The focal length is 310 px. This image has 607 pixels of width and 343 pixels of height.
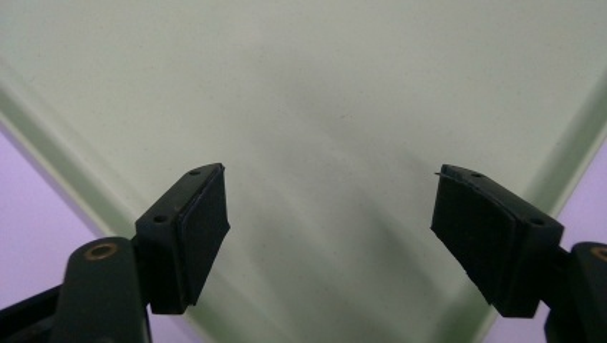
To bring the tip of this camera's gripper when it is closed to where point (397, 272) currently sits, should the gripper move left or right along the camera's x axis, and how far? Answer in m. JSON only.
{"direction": "right", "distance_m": 0.028}

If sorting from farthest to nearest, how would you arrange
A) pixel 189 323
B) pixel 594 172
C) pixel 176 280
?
pixel 594 172
pixel 189 323
pixel 176 280

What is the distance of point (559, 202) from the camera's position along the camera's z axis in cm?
12.7

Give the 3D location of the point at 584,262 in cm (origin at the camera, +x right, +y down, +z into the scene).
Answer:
(5.7, 1.9, 6.3)

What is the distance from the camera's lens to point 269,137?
13.7 cm

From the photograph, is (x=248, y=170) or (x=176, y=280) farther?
(x=248, y=170)

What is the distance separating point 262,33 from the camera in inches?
6.03

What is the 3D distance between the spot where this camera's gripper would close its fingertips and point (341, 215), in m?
0.02

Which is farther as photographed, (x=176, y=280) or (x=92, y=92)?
(x=92, y=92)

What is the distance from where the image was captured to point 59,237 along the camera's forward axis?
127 mm

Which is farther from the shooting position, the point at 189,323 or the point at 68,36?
the point at 68,36

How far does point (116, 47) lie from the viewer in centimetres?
15.2

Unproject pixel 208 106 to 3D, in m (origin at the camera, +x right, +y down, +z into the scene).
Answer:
(-0.043, -0.030, 0.142)

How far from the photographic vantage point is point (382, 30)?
0.503 feet

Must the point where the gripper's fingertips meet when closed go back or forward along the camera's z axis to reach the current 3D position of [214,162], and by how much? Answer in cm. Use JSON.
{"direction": "forward", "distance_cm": 2.2}

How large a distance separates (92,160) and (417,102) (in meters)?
0.15

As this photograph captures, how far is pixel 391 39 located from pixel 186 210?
0.13 metres

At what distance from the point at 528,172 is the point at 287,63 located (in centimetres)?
11.8

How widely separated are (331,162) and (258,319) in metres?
0.07

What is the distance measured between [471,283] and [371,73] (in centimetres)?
10.0

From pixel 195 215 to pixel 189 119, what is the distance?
0.08 meters

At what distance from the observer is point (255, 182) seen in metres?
0.13

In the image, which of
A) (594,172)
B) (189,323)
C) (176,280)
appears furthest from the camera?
(594,172)

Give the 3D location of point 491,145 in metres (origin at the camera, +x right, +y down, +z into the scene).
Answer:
(0.082, -0.011, 0.134)

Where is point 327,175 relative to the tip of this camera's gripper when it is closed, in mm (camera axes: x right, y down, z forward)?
(1, -5, 19)

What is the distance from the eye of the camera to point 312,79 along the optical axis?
5.73 inches

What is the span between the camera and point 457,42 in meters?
0.15
